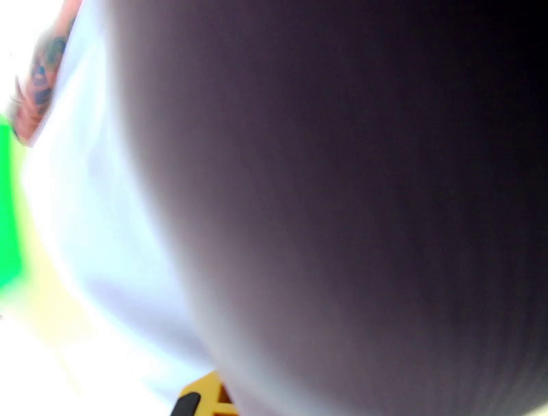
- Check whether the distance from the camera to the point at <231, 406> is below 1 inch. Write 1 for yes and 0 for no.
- 0
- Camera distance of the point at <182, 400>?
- 2.2 inches.
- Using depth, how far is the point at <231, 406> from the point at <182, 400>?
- 0.5 inches.
